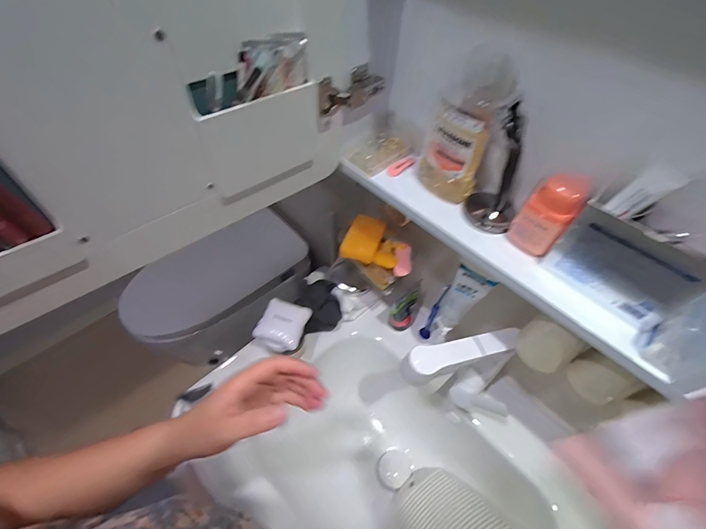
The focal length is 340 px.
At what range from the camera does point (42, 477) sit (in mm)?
306

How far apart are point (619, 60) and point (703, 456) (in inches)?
23.97

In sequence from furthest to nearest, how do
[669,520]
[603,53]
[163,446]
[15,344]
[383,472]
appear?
1. [15,344]
2. [383,472]
3. [603,53]
4. [163,446]
5. [669,520]

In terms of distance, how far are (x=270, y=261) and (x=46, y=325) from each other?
3.656ft

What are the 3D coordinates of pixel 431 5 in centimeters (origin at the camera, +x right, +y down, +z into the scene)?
(10.1, -33.3, 44.0)

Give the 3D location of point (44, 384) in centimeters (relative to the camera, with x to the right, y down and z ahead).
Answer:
(-135.4, 52.6, 149.6)

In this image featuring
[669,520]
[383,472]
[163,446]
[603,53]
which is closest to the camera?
[669,520]

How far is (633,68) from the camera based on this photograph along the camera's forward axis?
53.2cm

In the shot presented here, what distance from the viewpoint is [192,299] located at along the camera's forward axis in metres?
1.160

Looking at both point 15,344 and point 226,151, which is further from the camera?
point 15,344

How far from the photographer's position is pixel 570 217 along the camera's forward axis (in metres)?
0.352

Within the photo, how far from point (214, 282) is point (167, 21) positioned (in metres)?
1.012

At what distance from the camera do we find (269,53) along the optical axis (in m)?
0.314

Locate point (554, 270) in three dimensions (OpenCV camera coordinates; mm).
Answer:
(226, 7, 383)

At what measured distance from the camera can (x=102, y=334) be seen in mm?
1582

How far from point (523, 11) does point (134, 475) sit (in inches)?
29.62

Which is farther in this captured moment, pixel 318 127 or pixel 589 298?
pixel 318 127

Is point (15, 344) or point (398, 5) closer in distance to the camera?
point (398, 5)

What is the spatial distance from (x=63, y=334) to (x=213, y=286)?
915mm

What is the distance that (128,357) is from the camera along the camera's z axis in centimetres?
164.3

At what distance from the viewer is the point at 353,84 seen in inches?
16.60

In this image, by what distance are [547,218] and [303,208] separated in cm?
84.1

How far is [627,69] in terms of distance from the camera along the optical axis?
0.534 metres
